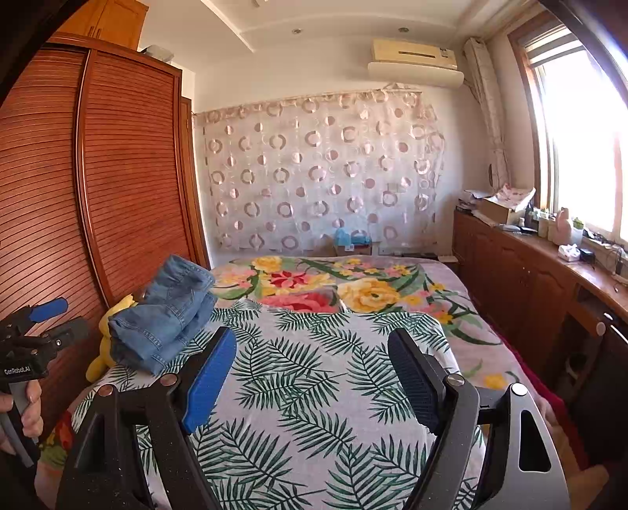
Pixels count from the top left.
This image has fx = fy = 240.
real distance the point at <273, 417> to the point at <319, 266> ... 1.17m
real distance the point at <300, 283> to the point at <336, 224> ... 1.04m
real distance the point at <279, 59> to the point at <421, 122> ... 1.41m
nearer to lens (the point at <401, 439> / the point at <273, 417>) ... the point at <401, 439>
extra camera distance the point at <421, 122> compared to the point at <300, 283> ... 0.43m
